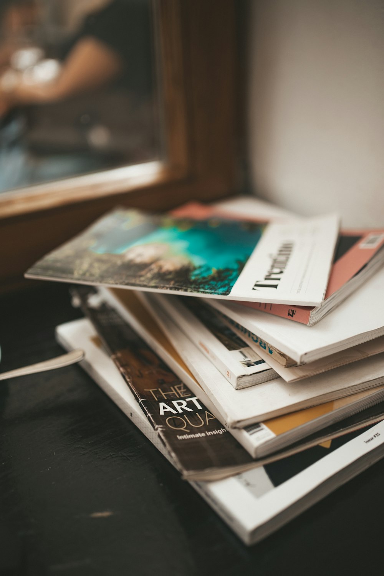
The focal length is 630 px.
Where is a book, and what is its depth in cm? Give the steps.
Position in the image: (200, 257)
Edges: (32, 266), (331, 259)
Size in the image = √((331 - 32)² + (266 - 259)²) = 299 px
True size ≈ 26.0 cm
Depth = focal length × true size / size in the image = 630 × 26.0 / 299 = 54.8 cm
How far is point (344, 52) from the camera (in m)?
0.612
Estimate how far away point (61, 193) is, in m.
0.680
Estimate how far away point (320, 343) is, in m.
0.442
